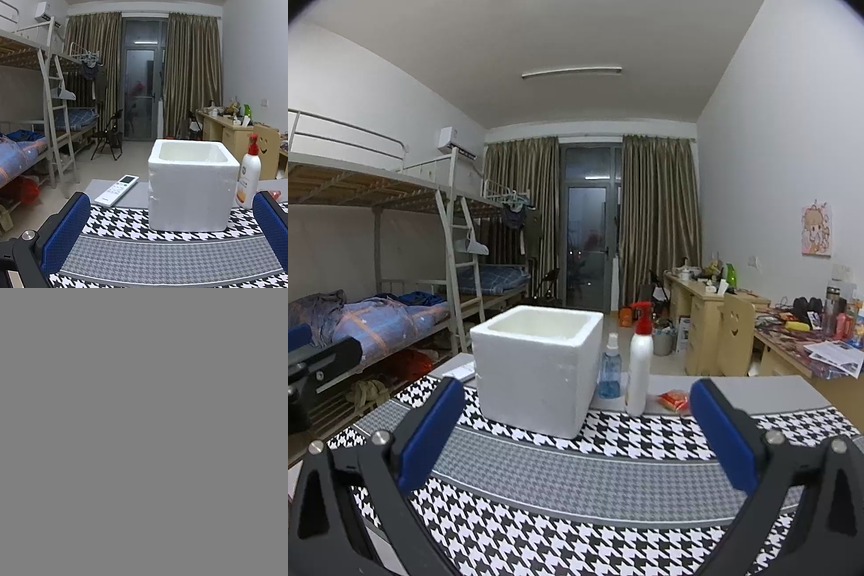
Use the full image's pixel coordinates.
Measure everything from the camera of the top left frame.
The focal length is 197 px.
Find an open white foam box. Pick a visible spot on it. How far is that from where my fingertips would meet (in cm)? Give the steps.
Where the fingertips would meet: at (170, 187), depth ≈ 13.1 cm
Open white foam box: at (190, 185), depth ≈ 36.4 cm
Forward = object depth - fingertip depth = 36.4 - 13.1 = 23.3 cm
Right of the fingertips ≈ 3.8 cm
Down from the fingertips ≈ 5.9 cm
Straight-line distance = sqrt(forward^2 + right^2 + down^2) = sqrt(23.3^2 + 3.8^2 + 5.9^2) = 24.3 cm
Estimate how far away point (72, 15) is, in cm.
336.4
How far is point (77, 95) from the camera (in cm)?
367.9
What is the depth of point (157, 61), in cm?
390.6
